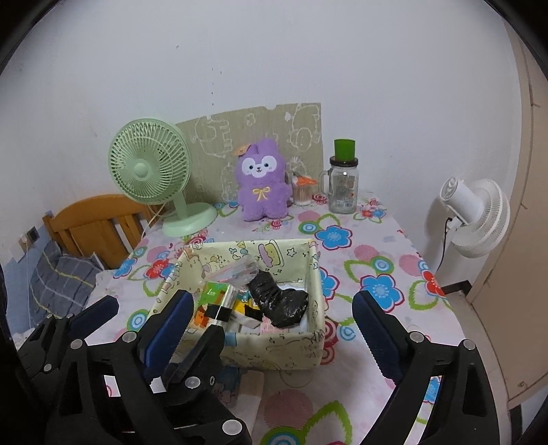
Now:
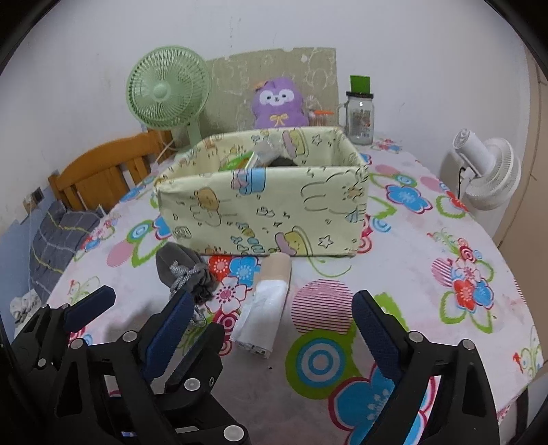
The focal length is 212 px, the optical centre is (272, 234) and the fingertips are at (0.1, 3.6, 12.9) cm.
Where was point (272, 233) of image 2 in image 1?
[247, 362]
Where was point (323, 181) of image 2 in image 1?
[283, 344]
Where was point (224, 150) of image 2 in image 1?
[205, 257]
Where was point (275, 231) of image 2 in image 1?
[249, 361]
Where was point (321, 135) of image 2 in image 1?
[296, 248]
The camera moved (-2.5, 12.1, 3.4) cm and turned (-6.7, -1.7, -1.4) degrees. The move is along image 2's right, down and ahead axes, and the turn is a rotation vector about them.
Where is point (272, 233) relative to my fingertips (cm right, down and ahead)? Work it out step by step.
Match in image 1: (247, 362)
Lens distortion: too large to triangulate
Estimated depth: about 19.3 cm
Right of the camera = (x - centre x) * depth / focal length = (272 - 272) * 19.3 / 212 = 0.0 cm
Down from the camera = (y - centre y) * depth / focal length = (233 - 234) * 19.3 / 212 = -0.1 cm
Offset = (right, down, depth) - fingertips = (0.0, -0.1, 19.3) - (0.1, 3.6, 12.9) = (-0.1, -3.7, 6.4) cm
Would closing now pinch that exact spot? no
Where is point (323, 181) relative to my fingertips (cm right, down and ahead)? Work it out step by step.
Match in image 1: (283, 344)
Lens distortion: too large to triangulate
Estimated depth: about 15.2 cm
Right of the camera: about 3.9 cm
Down from the camera: about -4.0 cm
Offset = (right, down, depth) - fingertips = (3.9, -4.0, 15.2) - (0.1, 3.6, 12.9) = (3.8, -7.6, 2.3) cm
Would closing now pinch that exact spot? no
